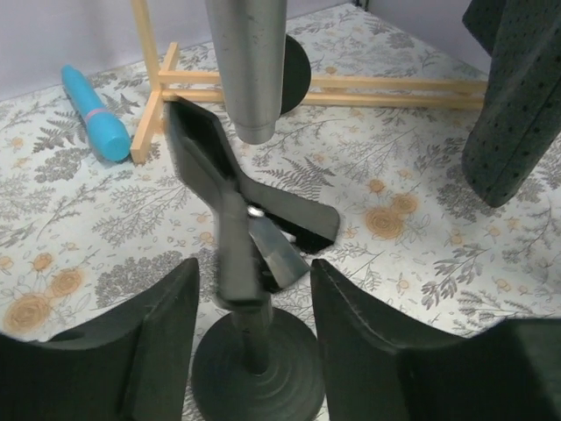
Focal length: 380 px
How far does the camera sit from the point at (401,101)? Approx. 553 millimetres
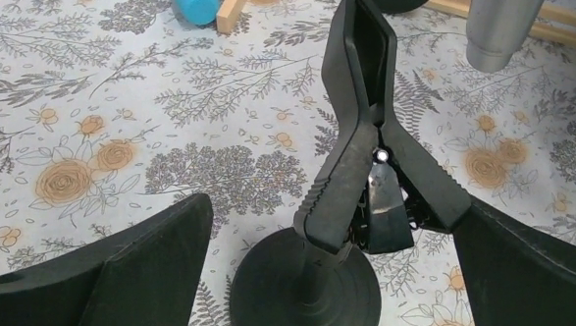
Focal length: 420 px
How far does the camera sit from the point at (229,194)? Approx. 357 millimetres
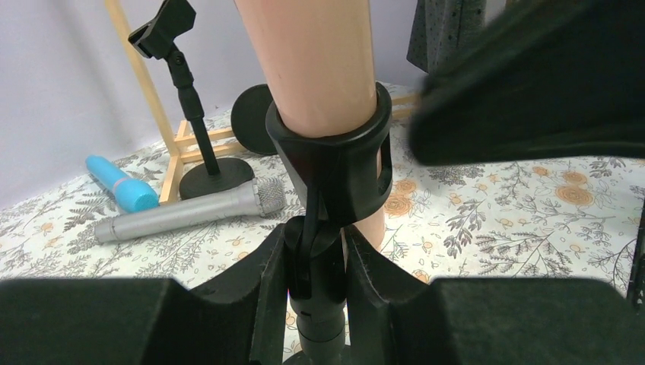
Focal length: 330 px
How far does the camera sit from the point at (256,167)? Approx. 519 millimetres
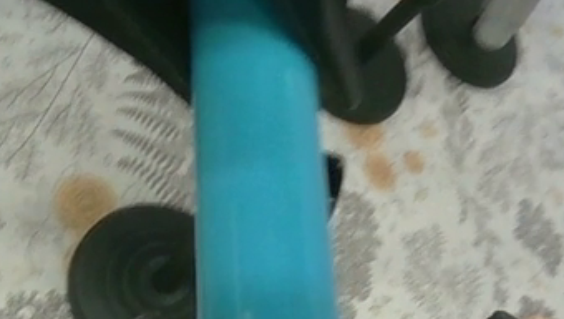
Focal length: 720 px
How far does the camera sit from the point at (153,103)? Approx. 524 millimetres
